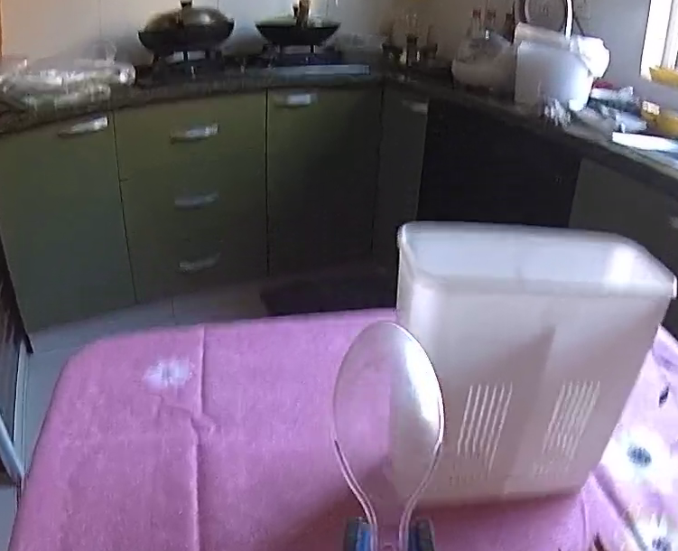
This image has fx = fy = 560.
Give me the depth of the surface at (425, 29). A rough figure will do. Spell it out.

two hundred twenty-one centimetres

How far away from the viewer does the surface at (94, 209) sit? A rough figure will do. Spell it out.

one hundred sixty centimetres

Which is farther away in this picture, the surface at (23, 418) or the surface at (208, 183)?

the surface at (208, 183)

